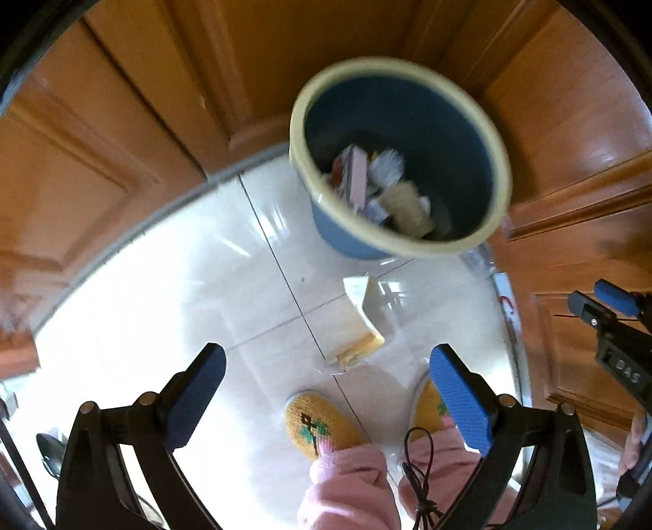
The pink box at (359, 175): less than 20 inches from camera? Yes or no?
yes
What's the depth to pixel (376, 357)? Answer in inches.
I'd say 16.4 inches.
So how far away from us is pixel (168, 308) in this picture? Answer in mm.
Looks like 401 millimeters.
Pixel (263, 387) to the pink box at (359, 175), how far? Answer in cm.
Approximately 38.0 centimeters.
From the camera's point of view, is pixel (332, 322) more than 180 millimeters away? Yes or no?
yes
